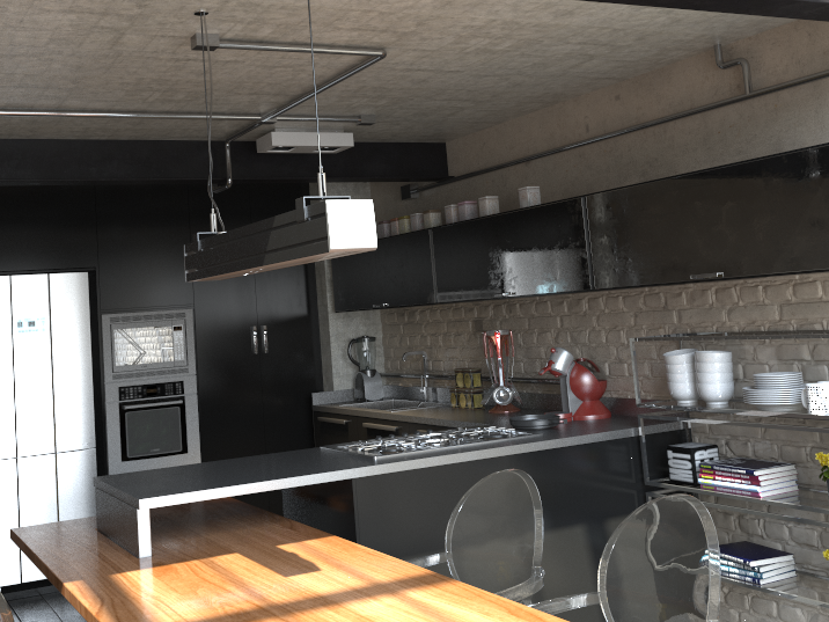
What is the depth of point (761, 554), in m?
3.948
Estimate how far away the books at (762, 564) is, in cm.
395.5
